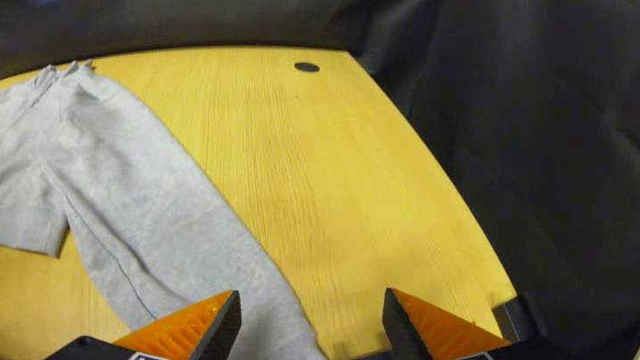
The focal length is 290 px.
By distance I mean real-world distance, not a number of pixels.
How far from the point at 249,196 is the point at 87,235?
0.175 metres

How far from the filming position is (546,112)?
0.453 metres

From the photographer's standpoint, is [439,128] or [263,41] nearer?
[263,41]

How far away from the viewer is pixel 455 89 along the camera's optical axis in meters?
0.670

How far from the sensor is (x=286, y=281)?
21.6 centimetres

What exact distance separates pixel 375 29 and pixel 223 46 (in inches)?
15.54

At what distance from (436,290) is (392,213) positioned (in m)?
0.107

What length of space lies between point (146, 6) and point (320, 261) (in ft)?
2.294

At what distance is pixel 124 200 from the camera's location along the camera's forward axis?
23.4 centimetres

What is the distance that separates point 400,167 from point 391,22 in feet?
1.738

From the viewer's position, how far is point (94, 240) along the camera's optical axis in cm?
19.0

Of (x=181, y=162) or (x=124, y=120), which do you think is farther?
(x=124, y=120)

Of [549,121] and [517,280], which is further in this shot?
[517,280]

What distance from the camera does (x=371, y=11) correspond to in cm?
59.4

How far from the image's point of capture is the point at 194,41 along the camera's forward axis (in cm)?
55.9

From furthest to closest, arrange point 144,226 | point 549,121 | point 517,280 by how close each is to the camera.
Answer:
point 517,280
point 549,121
point 144,226

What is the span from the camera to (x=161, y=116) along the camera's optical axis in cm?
37.9

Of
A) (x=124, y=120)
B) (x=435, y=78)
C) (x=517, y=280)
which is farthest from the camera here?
(x=435, y=78)

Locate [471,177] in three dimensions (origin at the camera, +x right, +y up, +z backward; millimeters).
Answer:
(403, 6, -678)

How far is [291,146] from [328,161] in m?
0.055

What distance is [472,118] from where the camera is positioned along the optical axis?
64.2 centimetres

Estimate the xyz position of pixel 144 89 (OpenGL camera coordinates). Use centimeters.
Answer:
(-32.7, 19.0, -43.1)

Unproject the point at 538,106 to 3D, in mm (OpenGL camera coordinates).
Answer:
(484, 182, -469)
